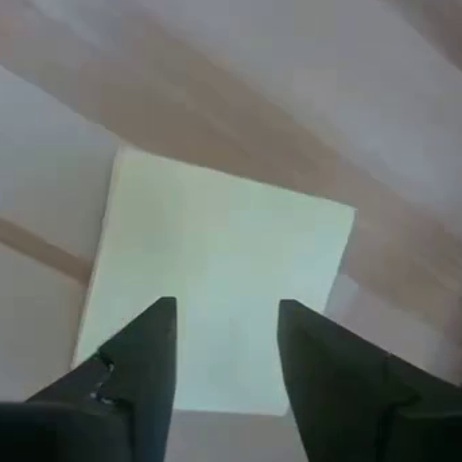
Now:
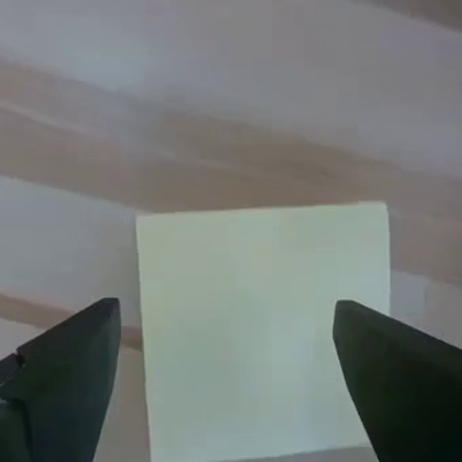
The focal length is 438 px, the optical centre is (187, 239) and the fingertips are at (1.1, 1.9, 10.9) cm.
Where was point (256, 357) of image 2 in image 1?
[200, 319]
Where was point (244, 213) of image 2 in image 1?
[232, 180]
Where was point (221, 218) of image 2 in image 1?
[203, 175]
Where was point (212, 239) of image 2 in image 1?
[189, 193]
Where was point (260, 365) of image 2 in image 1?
[202, 327]
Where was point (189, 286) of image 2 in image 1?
[154, 233]
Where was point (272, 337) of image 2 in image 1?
[220, 304]
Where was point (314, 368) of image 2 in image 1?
[247, 343]
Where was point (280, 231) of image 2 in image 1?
[255, 207]
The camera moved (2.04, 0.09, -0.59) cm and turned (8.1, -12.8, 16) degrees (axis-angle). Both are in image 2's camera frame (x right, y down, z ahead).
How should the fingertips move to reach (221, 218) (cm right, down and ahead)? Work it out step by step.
In image 1: (203, 175)
Lens distortion: small
Without the rotation = (203, 175) rotated by (-8.1, 12.8, -16) degrees = (291, 220)
Disparity in x = 291 - 221 = 70 px
Pixels from centre = 291 - 187 = 104 px
Depth = (focal length · move right - pixels from centre · move ahead) / disparity = (438 · 2.04 - 104 · (-0.59)) / 70 = (893.52 - (-61.36)) / 70 = 954.88 / 70 = 13.6 cm
Right of the camera = (x - centre x) · depth / focal length = (221 - 187) · 13.6 / 438 = 1.1 cm
Down from the camera = (y - centre y) · depth / focal length = (218 - 239) · 13.6 / 438 = -0.7 cm
From the fingertips = (right, down, depth) - fingertips = (1.1, -0.7, 13.6) - (1.1, 1.9, 10.9) = (0.0, -2.6, 2.7) cm
Between the fingers? no
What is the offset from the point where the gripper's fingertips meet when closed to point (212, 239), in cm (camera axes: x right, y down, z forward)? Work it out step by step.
In image 1: (189, 193)
Lens distortion: small
Without the rotation = (189, 193) rotated by (-8.1, 12.8, -16) degrees = (283, 242)
Disparity in x = 283 - 212 = 71 px
Pixels from centre = 283 - 187 = 96 px
Depth = (focal length · move right - pixels from centre · move ahead) / disparity = (438 · 2.04 - 96 · (-0.59)) / 71 = (893.52 - (-56.64)) / 71 = 950.16 / 71 = 13.4 cm
Right of the camera = (x - centre x) · depth / focal length = (212 - 187) · 13.4 / 438 = 0.8 cm
Down from the camera = (y - centre y) · depth / focal length = (239 - 239) · 13.4 / 438 = 0.0 cm
From the fingertips = (right, down, depth) - fingertips = (0.8, 0.0, 13.4) - (1.1, 1.9, 10.9) = (-0.3, -1.9, 2.5) cm
Between the fingers? no
